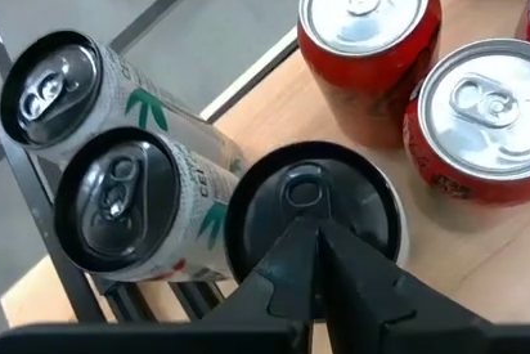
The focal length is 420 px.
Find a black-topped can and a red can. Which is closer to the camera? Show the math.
Black-topped can: at (313, 171), depth ≈ 12.5 cm
Red can: at (369, 0), depth ≈ 17.1 cm
Comparison: 12.5 < 17.1
Closer: black-topped can
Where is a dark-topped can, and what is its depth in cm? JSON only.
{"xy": [75, 94], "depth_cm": 16.7}
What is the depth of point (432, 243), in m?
0.26
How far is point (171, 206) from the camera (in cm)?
14.1
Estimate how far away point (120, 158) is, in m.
0.15
